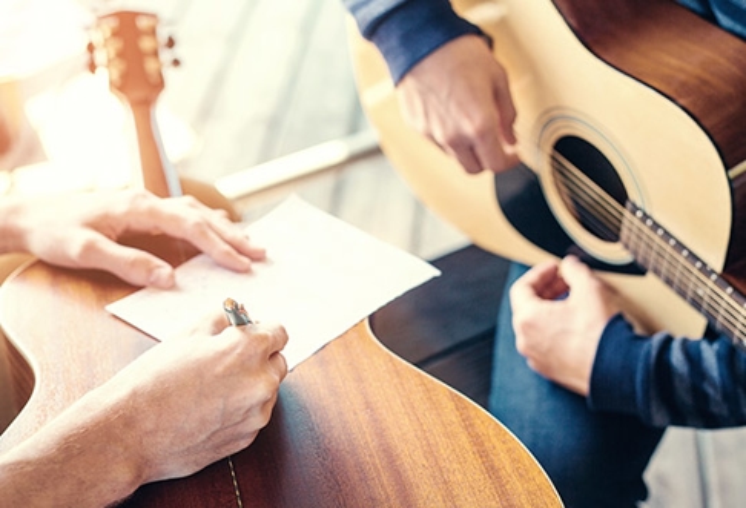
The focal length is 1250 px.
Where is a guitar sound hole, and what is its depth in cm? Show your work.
Pixel: (590, 188)
Endpoints: (564, 137), (616, 241)
Apparent span = sqrt((616 - 564)^2 + (241 - 137)^2) = 116 px
Actual span ≈ 10.2 cm
Depth = focal length * actual span / apparent span = 1250 * 10.2 / 116 = 109.9 cm
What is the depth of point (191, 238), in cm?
97.1
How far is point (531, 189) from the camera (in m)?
1.165
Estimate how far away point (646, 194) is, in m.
1.017
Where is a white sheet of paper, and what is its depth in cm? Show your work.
Pixel: (287, 283)
Endpoints: (109, 310), (435, 267)
Apparent span = sqrt((435 - 109)^2 + (310 - 267)^2) = 329 px
Actual span ≈ 25.2 cm
Depth = focal length * actual span / apparent span = 1250 * 25.2 / 329 = 95.7 cm
